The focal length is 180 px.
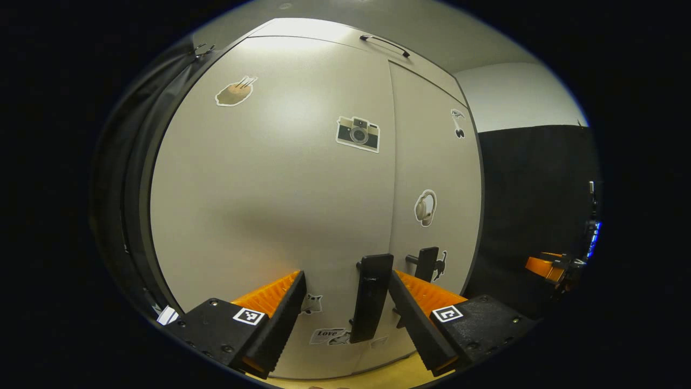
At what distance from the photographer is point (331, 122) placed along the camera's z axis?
0.493 ft

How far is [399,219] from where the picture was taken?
0.575 ft

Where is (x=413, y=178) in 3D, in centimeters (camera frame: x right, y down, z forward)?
(7.7, -2.4, 18.6)

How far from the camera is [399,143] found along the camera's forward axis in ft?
0.59

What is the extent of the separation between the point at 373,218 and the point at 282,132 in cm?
12.2

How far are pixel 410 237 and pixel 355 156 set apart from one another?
117mm

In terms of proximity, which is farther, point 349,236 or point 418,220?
point 418,220

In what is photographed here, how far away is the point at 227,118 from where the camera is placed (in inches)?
4.44

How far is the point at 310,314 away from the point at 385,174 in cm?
18.0

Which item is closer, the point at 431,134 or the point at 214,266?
the point at 214,266

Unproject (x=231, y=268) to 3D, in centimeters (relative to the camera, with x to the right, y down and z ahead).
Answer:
(-9.6, 6.9, 11.0)

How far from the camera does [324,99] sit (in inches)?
5.84

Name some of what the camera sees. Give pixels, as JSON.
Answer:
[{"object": "door handle", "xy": [370, 297]}]

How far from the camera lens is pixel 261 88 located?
12.4cm

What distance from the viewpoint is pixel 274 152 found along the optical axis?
130mm

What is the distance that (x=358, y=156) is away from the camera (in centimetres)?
15.9

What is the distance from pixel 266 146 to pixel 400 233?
163mm
